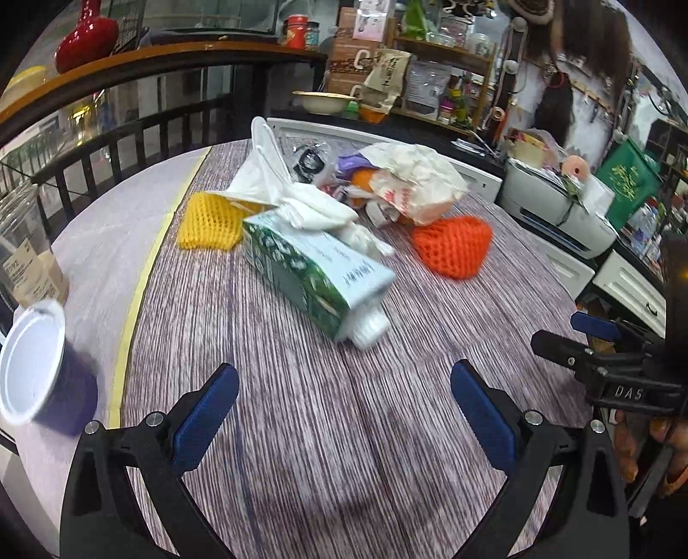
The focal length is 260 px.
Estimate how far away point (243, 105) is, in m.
1.078
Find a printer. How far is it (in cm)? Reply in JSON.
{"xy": [533, 195], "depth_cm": 54.1}
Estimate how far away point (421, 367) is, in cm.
17.2
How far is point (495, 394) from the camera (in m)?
0.078
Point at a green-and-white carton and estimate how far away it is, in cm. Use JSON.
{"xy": [333, 282], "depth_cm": 15.1}
